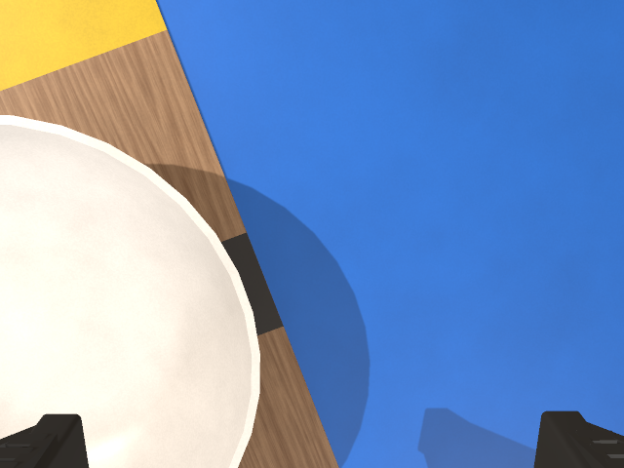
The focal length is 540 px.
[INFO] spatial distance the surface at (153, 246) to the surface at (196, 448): 3 inches
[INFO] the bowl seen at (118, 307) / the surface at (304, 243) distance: 3 inches
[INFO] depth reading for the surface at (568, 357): 10 inches
